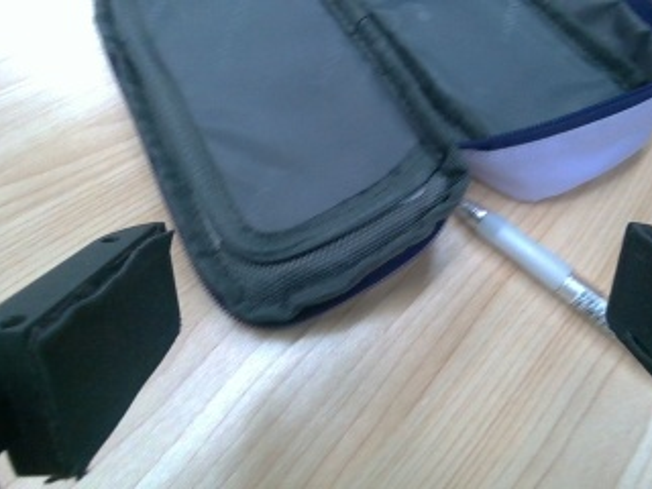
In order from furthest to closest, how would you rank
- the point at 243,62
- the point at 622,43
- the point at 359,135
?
1. the point at 622,43
2. the point at 243,62
3. the point at 359,135

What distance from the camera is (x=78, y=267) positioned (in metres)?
0.071

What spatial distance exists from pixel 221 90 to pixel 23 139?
0.297 feet

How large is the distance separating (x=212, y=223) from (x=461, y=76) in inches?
5.56

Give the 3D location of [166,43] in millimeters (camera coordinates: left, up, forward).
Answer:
(71, 89, 203)

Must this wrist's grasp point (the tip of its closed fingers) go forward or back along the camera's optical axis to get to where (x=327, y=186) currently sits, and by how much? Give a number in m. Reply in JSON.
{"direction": "forward", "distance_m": 0.052}

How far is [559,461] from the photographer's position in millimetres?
140

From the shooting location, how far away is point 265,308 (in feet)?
0.499

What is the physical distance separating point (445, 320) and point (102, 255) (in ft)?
0.404

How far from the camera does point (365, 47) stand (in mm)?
183

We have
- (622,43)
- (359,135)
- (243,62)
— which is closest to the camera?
(359,135)

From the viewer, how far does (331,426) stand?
0.146 metres

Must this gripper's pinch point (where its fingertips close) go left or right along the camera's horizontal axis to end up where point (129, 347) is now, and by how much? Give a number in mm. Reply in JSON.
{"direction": "left", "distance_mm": 51}

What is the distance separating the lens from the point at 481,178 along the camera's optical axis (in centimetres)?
18.6

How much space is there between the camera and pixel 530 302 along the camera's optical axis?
0.166m

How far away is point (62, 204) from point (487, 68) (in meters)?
0.206

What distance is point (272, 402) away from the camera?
0.150 metres

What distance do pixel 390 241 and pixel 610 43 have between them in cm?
17.9

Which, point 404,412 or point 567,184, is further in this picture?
point 567,184

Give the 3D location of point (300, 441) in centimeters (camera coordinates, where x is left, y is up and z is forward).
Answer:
(0.8, -6.4, 14.4)

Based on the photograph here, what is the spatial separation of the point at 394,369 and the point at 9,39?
0.246 meters

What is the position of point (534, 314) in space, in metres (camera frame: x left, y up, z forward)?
(-0.080, -0.027, 0.163)

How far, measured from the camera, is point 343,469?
0.460 feet

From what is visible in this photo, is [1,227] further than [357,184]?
Yes

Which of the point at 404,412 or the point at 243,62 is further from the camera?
the point at 243,62

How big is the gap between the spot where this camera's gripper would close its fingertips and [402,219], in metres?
0.046

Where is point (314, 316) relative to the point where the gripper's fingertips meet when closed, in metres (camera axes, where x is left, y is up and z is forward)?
(0.024, -0.025, 0.054)
